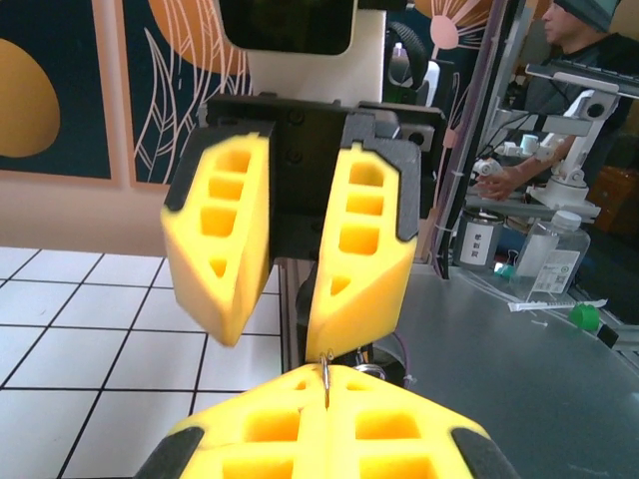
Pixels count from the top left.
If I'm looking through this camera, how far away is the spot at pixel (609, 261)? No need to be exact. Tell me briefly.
It's roughly 2804 mm from the lens.

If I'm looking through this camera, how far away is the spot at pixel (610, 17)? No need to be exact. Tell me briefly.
It's roughly 668 mm from the lens.

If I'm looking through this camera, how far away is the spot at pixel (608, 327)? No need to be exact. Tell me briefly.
It's roughly 631 mm from the lens.

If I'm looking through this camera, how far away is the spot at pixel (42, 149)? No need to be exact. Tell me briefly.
It's roughly 653 mm from the lens.

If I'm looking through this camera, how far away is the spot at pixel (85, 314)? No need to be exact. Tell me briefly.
It's roughly 531 mm from the lens.

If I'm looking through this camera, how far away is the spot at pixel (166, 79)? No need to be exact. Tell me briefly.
It's roughly 621 mm from the lens.

